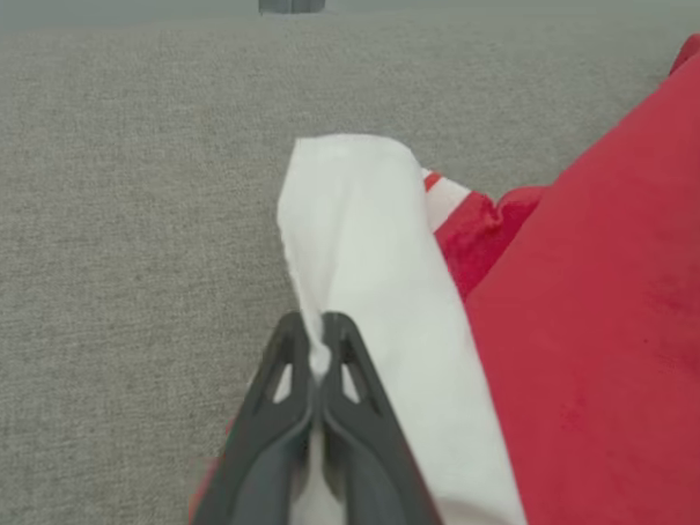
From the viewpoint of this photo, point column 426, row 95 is 274 mm away.
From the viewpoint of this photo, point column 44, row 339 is 160 mm away.
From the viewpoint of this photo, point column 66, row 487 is 133 mm away.
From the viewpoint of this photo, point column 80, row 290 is 173 mm away.
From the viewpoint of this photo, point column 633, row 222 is 175 mm away.
